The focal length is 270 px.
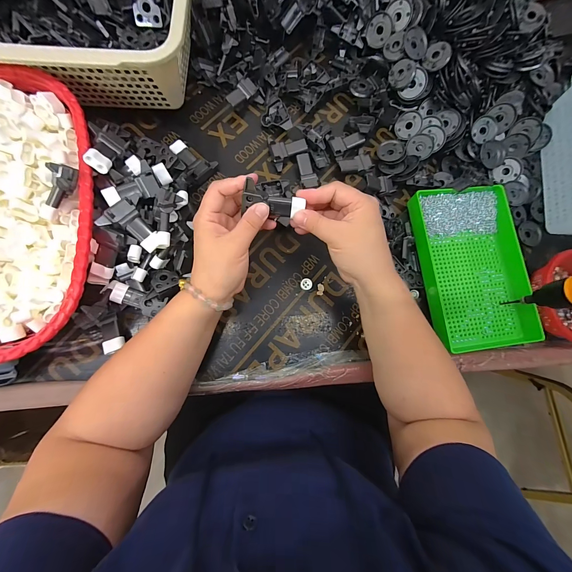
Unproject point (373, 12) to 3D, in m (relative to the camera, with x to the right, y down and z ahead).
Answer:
(0.140, -0.435, 0.431)

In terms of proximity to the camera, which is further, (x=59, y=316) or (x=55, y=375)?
(x=55, y=375)

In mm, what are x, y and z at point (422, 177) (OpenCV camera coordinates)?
(227, -180, 449)

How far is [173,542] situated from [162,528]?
21mm

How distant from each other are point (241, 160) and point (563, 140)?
19.58 inches

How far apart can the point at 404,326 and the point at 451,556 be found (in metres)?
0.19

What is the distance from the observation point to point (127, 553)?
0.20 metres

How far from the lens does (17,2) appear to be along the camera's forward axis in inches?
12.73

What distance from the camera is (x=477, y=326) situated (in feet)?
1.35

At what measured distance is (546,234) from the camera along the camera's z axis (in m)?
0.45

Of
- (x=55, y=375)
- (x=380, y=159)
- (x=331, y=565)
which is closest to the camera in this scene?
(x=331, y=565)

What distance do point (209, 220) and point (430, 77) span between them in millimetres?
420

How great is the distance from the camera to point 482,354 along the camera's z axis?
16.00 inches

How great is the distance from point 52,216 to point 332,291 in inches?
14.41

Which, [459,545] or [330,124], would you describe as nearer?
[459,545]

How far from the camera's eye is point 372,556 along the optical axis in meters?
0.19

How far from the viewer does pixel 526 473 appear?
1.10 m

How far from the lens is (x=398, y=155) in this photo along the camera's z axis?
0.45 meters

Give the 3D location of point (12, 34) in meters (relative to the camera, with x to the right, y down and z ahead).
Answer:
(-0.331, -0.305, 0.327)

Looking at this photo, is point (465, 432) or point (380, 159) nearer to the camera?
point (465, 432)

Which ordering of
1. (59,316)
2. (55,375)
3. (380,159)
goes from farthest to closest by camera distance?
1. (380,159)
2. (55,375)
3. (59,316)

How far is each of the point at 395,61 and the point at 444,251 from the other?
315 mm

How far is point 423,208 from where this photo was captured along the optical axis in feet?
1.39
